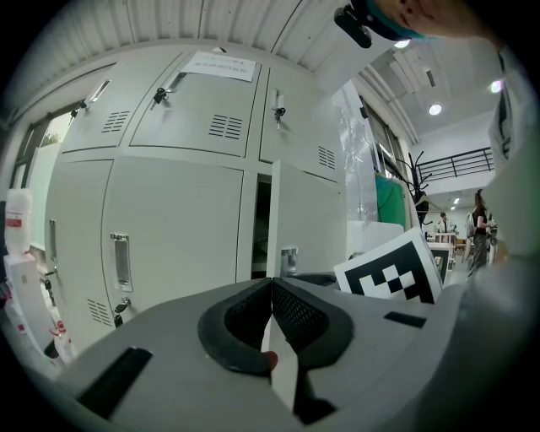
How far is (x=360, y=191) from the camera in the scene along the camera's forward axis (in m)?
0.546

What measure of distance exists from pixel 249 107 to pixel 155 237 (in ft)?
1.180

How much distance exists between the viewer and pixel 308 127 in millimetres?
332

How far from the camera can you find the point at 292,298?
78 mm

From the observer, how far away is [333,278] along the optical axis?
0.143 meters

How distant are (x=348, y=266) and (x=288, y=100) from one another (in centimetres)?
45.4

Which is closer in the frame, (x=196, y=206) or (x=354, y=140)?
(x=196, y=206)

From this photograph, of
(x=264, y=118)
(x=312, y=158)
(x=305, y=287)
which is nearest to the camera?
(x=305, y=287)

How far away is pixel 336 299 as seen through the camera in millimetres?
62

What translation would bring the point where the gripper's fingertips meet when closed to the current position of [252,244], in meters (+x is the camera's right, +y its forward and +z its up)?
(-0.044, 0.143, -0.006)

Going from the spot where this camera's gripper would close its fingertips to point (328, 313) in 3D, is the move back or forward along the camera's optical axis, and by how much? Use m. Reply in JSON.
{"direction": "back", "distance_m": 0.060}

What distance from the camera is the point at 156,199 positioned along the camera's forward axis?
184mm

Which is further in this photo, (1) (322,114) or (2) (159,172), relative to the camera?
(1) (322,114)

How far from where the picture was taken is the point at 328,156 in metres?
0.354

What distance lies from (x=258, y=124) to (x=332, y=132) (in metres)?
0.276

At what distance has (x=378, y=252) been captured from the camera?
0.067 m

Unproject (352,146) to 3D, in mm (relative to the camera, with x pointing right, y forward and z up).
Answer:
(424, 551, 357)

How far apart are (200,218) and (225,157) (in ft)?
0.438

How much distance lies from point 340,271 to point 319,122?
1.493ft

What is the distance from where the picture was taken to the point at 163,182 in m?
0.190

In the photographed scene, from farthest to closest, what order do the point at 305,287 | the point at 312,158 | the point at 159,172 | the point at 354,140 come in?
the point at 354,140 > the point at 312,158 > the point at 159,172 > the point at 305,287

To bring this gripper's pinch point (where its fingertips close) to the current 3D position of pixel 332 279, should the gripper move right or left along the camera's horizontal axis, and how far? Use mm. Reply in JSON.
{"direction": "right", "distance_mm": 70}

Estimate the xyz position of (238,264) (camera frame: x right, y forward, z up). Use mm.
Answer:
(-64, 238, -98)

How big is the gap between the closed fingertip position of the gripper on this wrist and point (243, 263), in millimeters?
152

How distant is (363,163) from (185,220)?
81.5 cm

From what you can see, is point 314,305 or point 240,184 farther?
point 240,184

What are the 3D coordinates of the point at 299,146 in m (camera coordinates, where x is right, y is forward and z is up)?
(0.078, 0.313, 0.183)
